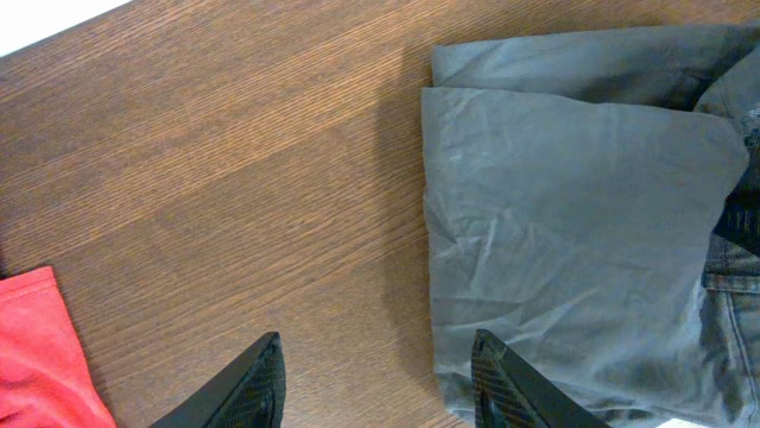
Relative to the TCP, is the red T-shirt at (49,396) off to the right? No
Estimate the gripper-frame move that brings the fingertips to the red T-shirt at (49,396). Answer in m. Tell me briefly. Go 0.231 metres left, 0.159 metres down and 0.112 metres forward.
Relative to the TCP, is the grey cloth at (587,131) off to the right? Yes
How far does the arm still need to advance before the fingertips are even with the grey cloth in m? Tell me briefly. 0.183 metres ahead.
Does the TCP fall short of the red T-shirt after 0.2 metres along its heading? No
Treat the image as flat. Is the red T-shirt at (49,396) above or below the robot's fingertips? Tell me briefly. In the image, the red T-shirt at (49,396) is below the robot's fingertips.
